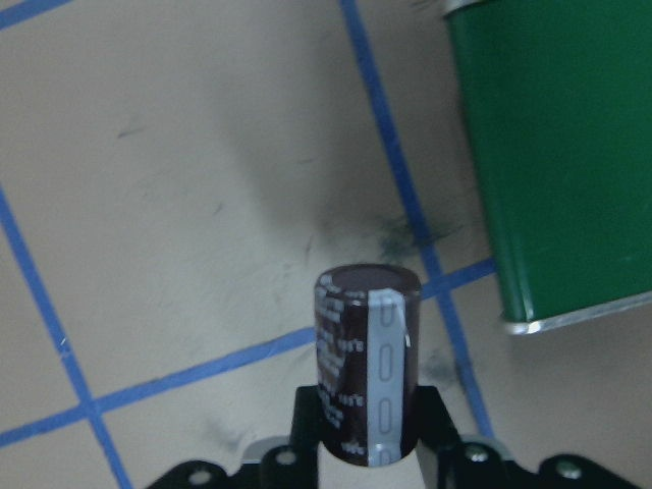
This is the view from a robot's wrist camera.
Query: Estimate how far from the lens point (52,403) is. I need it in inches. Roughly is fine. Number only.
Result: 12
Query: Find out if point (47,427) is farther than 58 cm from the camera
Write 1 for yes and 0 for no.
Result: 0
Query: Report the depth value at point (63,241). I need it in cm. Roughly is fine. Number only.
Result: 29
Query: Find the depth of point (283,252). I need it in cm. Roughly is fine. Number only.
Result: 30
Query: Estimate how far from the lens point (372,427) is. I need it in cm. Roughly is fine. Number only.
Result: 13
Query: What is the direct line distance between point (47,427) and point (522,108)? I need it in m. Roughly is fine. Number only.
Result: 0.35
